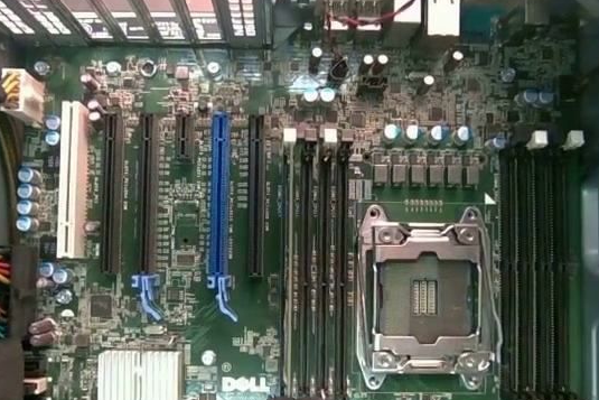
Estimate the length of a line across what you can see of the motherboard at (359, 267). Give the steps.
Real size ≈ 30.4 cm
Edges: (40, 273), (577, 264)
Apparent size = √((577 − 40)² + (273 − 264)²) = 537 px
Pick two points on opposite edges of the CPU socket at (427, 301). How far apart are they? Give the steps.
Real size ≈ 8.4 cm
Edges: (427, 223), (427, 373)
Apparent size = 373 − 223 = 150 px
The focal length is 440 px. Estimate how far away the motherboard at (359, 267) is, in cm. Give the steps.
Distance from the camera = focal length × real size ÷ apparent size = 440 × 30.4 ÷ 537 = 24.9 cm
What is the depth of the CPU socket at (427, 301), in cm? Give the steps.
Distance from the camera = focal length × real size ÷ apparent size = 440 × 8.4 ÷ 150 = 24.6 cm
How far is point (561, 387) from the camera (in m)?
0.243
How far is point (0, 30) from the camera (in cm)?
23.8
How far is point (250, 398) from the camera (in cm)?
24.8
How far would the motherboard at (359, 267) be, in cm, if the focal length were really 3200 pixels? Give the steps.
Distance from the camera = focal length × real size ÷ apparent size = 3200 × 30.4 ÷ 537 = 181.2 cm
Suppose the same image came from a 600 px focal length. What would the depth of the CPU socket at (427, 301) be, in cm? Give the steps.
Distance from the camera = focal length × real size ÷ apparent size = 600 × 8.4 ÷ 150 = 33.6 cm
